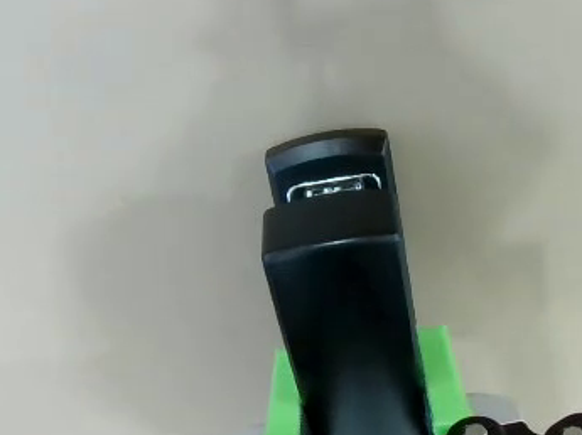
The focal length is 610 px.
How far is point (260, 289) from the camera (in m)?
0.174
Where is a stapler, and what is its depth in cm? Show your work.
Location: (343, 326)
Edges: (285, 349), (415, 328)
Apparent span = √((415 − 285)² + (349 − 328)²) = 132 px
Real span ≈ 2.6 cm
Depth = focal length × real span ÷ apparent span = 610 × 2.6 ÷ 132 = 12.0 cm
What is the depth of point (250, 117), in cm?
16.0
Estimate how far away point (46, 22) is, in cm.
14.8
